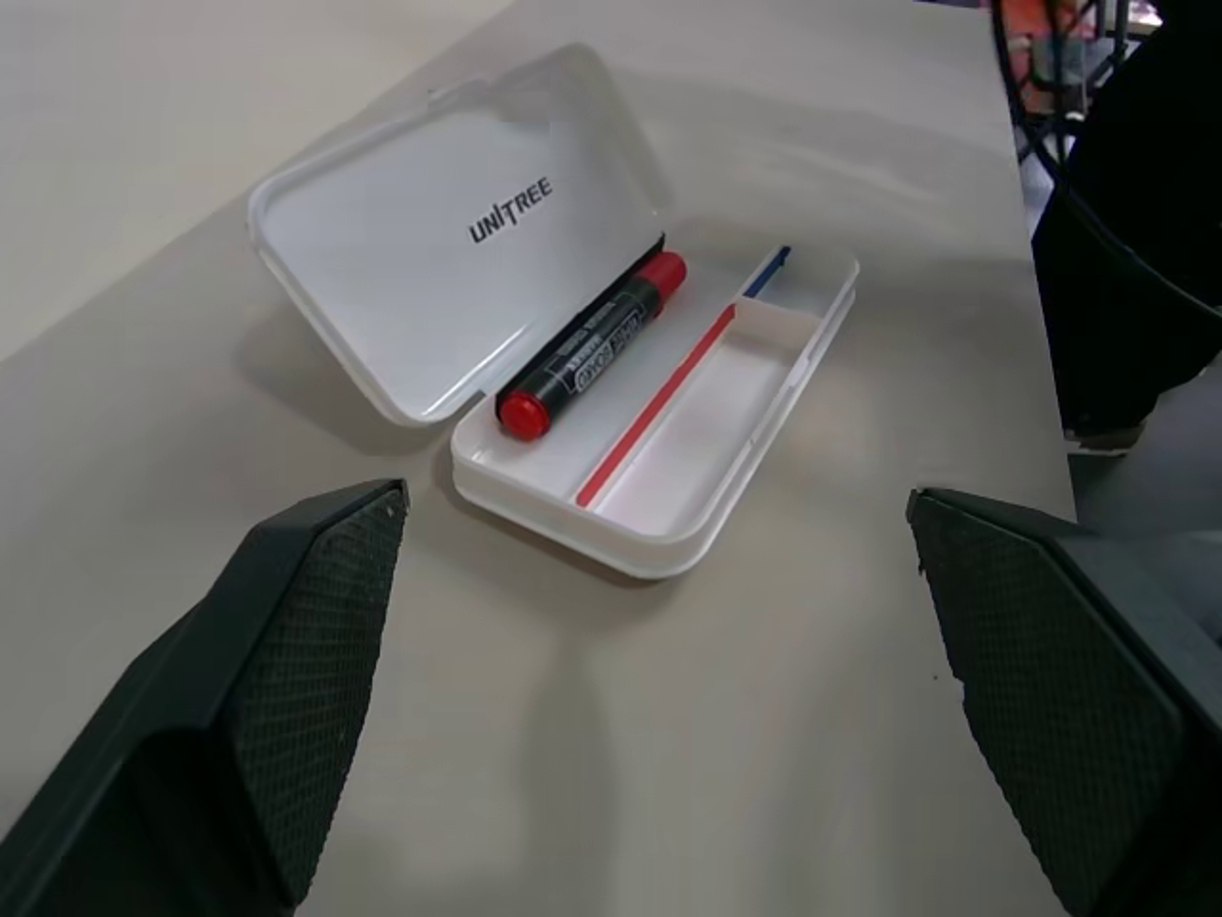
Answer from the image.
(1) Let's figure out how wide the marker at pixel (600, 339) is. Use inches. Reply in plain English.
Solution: The real width of the marker at pixel (600, 339) is roughly 0.6 inches.
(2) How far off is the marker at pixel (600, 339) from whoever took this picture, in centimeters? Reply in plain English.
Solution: The estimated depth of the marker at pixel (600, 339) from the camera is 26.6 centimeters.
